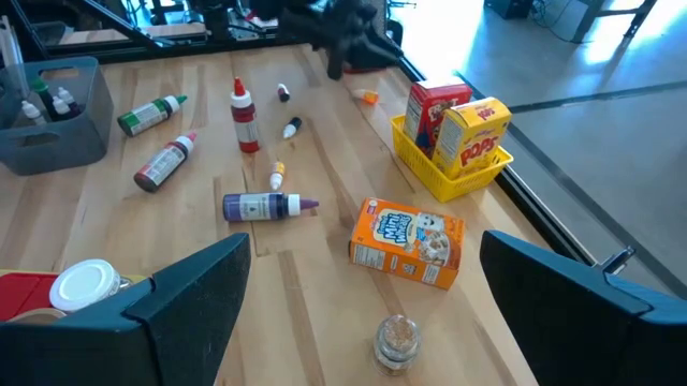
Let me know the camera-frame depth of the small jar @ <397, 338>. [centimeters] It's 30.2 centimeters away.
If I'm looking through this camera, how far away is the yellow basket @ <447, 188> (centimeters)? Close to 45.9 centimeters.
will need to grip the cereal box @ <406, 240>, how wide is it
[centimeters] Just about 8.0 centimeters.
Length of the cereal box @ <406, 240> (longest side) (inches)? 4.7 inches.
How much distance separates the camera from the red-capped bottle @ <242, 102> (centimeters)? The camera is 48.9 centimeters from the red-capped bottle @ <242, 102>.
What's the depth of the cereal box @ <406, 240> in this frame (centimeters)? Approximately 39.0 centimeters.
